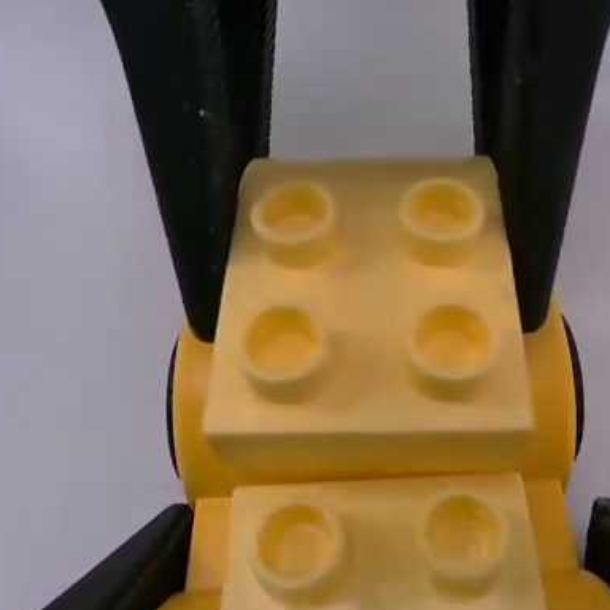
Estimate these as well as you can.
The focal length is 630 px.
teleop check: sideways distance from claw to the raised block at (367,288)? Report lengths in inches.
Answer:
0.1 inches left.
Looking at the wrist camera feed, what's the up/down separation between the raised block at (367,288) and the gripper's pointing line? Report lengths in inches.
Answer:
1.7 inches up.
